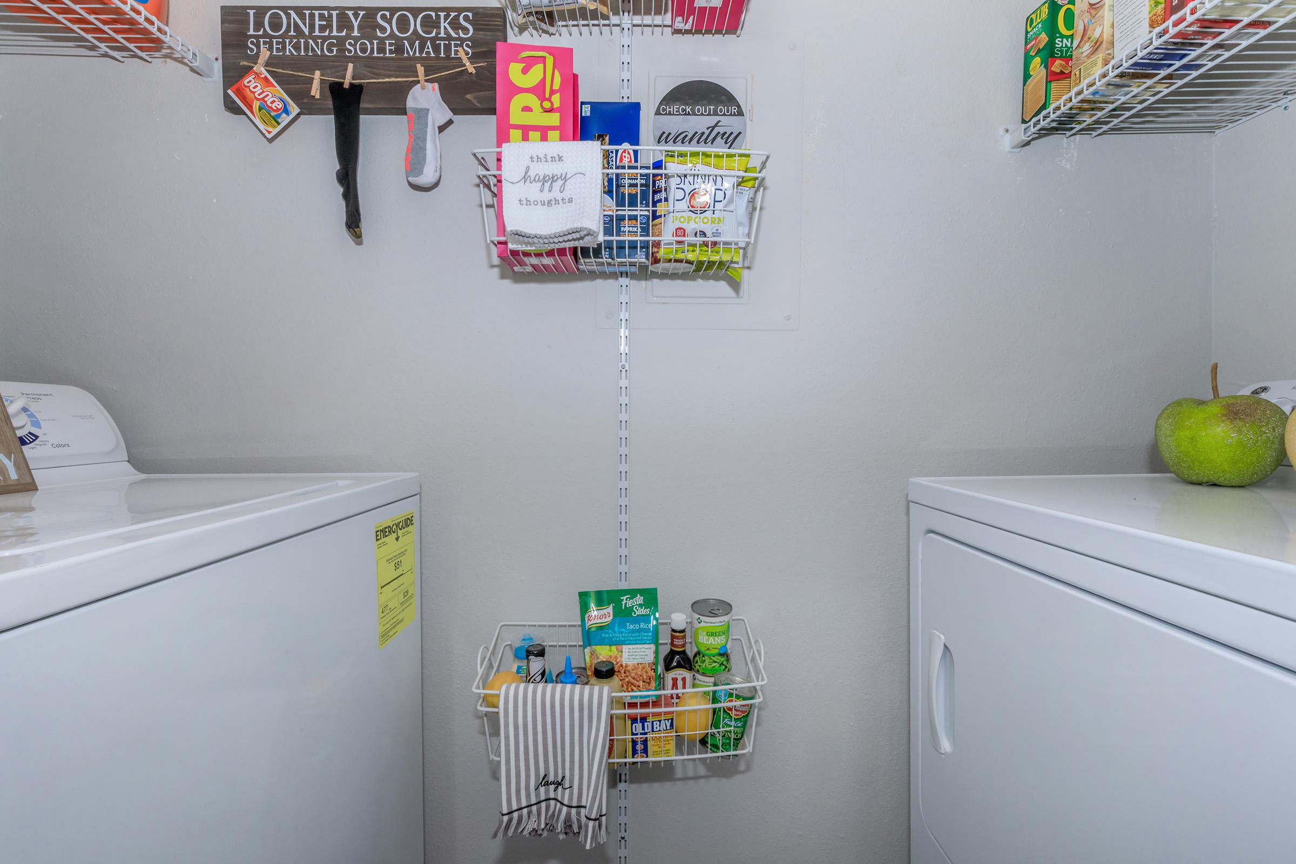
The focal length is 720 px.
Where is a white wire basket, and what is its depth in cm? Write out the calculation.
Location: (652, 214)
Edges: (484, 227), (761, 201)
Apparent span = sqrt((761 - 484)^2 + (227 - 201)^2) = 278 px
Physical span ≈ 47.9 cm
Depth = focal length * physical span / apparent span = 720 * 47.9 / 278 = 124.1 cm
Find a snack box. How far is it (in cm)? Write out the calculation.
Location: (534, 119)
Edges: (534, 47), (534, 270)
Apparent span = 270 - 47 = 223 px
Physical span ≈ 37.3 cm
Depth = focal length * physical span / apparent span = 720 * 37.3 / 223 = 120.4 cm
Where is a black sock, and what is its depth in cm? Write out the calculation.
Location: (348, 148)
Edges: (338, 82), (353, 236)
Apparent span = sqrt((353 - 338)^2 + (236 - 82)^2) = 155 px
Physical span ≈ 28.5 cm
Depth = focal length * physical span / apparent span = 720 * 28.5 / 155 = 132.4 cm
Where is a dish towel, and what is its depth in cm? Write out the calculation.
Location: (554, 761)
Edges: (551, 684), (560, 836)
Apparent span = sqrt((560 - 551)^2 + (836 - 684)^2) = 152 px
Physical span ≈ 24.6 cm
Depth = focal length * physical span / apparent span = 720 * 24.6 / 152 = 116.5 cm
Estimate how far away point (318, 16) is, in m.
1.360
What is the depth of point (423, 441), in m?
1.407
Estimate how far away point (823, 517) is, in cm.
141.3
